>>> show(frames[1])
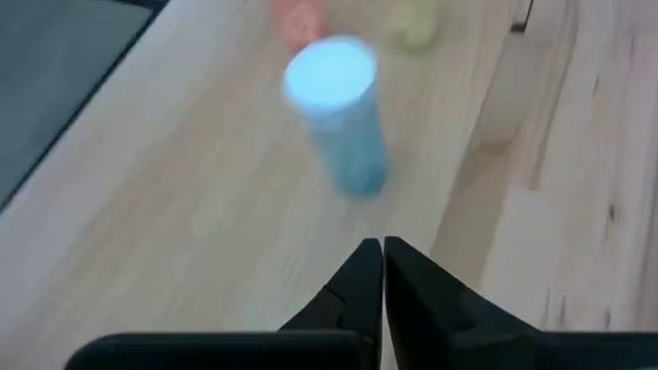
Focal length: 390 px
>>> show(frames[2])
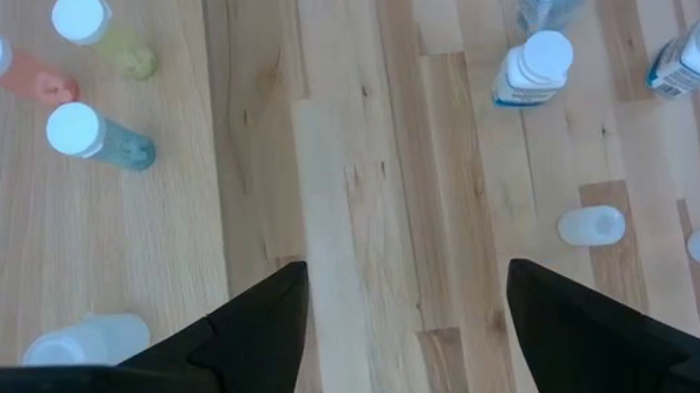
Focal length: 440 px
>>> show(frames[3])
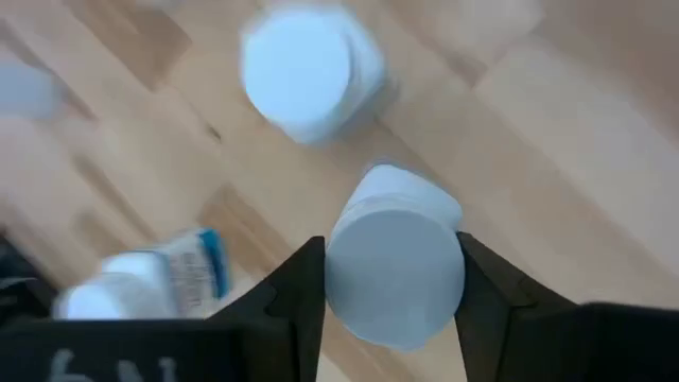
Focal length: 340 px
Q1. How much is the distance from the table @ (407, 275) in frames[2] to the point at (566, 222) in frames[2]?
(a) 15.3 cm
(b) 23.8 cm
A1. a

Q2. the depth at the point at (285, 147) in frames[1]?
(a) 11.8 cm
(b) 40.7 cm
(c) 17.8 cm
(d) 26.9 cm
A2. c

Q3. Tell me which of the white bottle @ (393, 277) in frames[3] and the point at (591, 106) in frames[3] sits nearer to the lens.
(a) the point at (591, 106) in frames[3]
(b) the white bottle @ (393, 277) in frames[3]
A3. b

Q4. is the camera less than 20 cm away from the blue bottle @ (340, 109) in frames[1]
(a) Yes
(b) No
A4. a

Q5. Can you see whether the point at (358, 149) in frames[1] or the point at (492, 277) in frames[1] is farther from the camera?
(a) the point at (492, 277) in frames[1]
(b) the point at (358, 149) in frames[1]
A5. a

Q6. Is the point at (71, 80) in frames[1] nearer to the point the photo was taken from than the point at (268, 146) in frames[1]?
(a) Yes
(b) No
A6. b

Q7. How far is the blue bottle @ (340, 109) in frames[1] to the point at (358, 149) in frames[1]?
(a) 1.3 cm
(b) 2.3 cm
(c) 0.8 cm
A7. b

